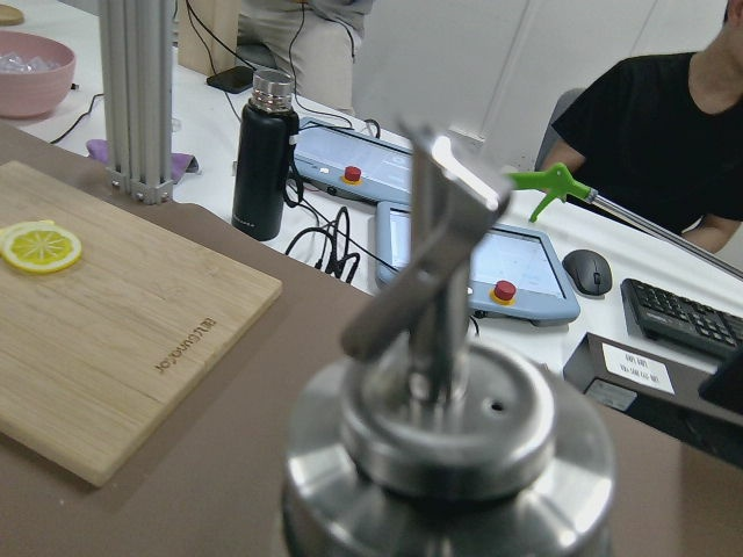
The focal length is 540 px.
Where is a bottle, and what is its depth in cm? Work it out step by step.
Location: (269, 128)
Opposite edges: (238, 151), (290, 158)
Size in pixels = sqrt((290 - 238)^2 + (158 - 151)^2) = 52 px
Physical size ≈ 6.7 cm
Distance from the camera = focal length * physical size / size in pixels = 540 * 6.7 / 52 = 69.6 cm
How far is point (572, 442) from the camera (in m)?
0.16
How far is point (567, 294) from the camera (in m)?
0.79
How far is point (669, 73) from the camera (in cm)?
122.7
